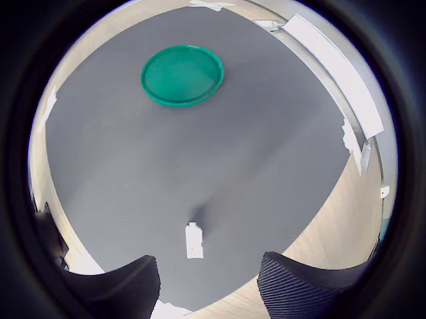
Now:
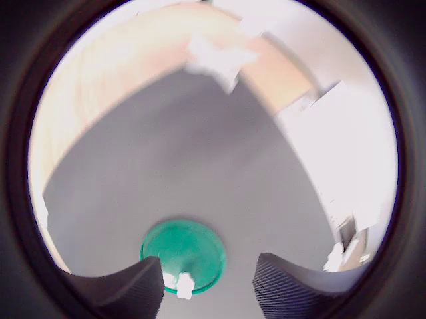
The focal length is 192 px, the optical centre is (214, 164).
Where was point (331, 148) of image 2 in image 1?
[308, 50]
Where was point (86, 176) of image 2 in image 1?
[113, 46]
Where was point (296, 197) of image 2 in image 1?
[278, 52]
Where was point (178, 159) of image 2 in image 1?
[184, 26]
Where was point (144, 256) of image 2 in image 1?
[145, 73]
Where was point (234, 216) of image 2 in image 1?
[226, 47]
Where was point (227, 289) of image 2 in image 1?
[227, 109]
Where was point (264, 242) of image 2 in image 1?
[257, 70]
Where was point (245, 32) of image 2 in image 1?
out of view
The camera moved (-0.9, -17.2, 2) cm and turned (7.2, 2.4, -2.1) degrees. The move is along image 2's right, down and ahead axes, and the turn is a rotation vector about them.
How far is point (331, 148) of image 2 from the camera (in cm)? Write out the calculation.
In image 1: (308, 50)
Lens distortion: too large to triangulate
Estimated depth ~ 26.2 cm
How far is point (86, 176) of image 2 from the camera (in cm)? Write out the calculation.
In image 1: (113, 46)
Lens distortion: too large to triangulate
Estimated depth ~ 15.4 cm
